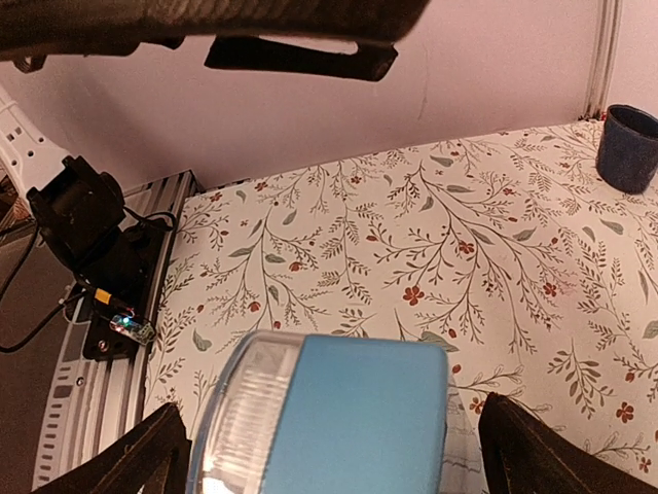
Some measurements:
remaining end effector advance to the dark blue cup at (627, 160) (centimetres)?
About 25.0 cm.
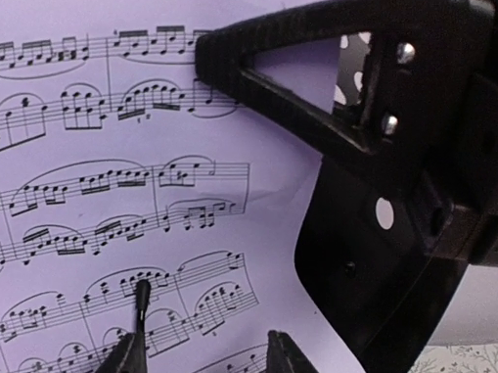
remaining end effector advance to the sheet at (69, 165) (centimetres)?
About 3.2 cm.
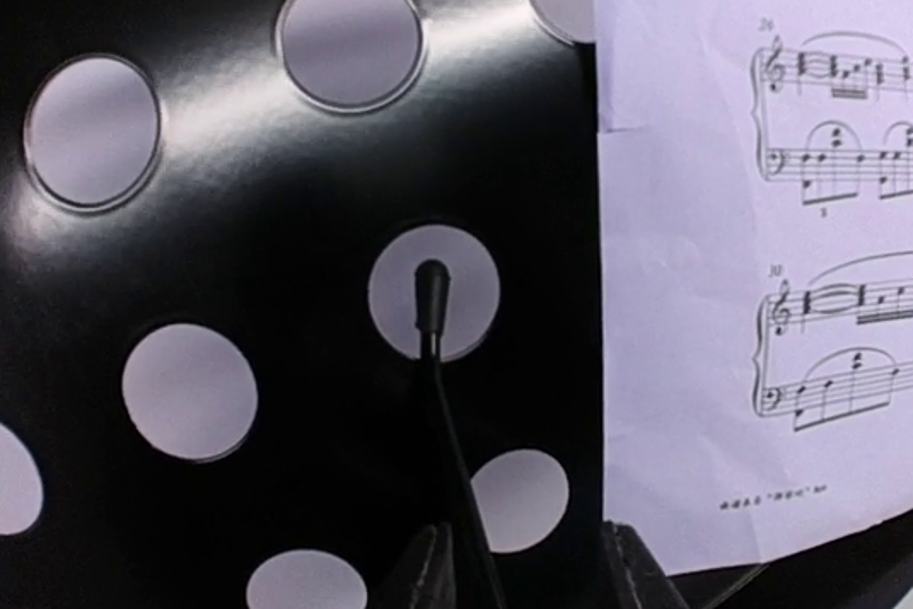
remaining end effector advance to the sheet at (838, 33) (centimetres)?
About 5.1 cm.
